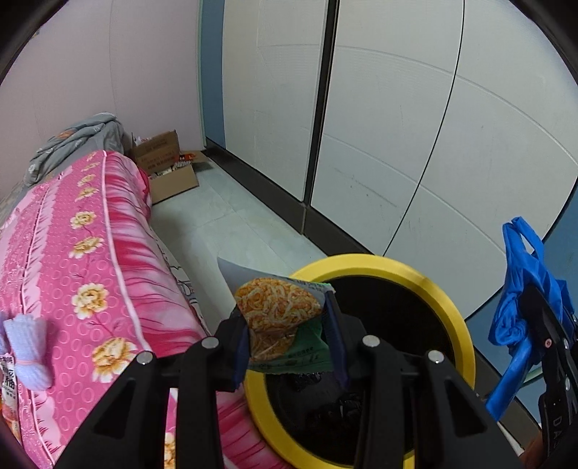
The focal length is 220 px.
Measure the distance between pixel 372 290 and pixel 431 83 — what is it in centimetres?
48.5

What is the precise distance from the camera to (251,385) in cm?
16.1

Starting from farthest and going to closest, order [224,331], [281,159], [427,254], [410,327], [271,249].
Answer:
[271,249]
[281,159]
[427,254]
[410,327]
[224,331]

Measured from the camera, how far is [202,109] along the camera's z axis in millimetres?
1295

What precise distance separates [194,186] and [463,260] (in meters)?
1.413

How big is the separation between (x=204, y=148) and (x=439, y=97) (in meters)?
1.634

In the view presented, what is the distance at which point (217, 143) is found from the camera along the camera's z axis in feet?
4.384

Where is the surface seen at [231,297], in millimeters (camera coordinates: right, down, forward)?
(-222, 200, 817)

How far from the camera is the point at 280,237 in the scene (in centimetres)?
104.8

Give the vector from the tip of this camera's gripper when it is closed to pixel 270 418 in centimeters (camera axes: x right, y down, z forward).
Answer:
(-1.5, 10.9, 1.2)

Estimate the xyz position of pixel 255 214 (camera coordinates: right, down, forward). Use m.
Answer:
(-0.174, -0.167, 1.153)

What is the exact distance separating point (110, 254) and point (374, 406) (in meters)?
0.299

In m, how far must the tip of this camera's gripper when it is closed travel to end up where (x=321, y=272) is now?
0.133

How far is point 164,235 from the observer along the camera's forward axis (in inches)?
39.67

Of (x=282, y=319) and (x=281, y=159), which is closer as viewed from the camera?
(x=282, y=319)

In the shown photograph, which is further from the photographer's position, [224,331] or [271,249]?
[271,249]

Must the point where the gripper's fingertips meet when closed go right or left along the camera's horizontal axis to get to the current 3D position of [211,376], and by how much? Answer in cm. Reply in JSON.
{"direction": "left", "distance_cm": 2.6}

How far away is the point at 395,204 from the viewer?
0.585 meters

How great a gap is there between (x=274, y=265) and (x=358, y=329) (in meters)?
0.855

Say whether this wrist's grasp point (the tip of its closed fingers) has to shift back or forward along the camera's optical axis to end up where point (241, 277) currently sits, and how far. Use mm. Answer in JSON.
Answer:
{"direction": "back", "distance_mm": 24}

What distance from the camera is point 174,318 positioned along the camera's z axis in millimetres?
212

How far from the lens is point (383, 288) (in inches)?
11.08

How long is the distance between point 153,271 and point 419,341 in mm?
382

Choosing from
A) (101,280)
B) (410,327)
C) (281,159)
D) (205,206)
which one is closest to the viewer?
(101,280)

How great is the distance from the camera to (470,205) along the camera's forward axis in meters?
0.395

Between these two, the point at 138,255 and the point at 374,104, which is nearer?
the point at 138,255

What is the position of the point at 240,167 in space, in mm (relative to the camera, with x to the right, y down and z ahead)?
(-286, -462, 1240)
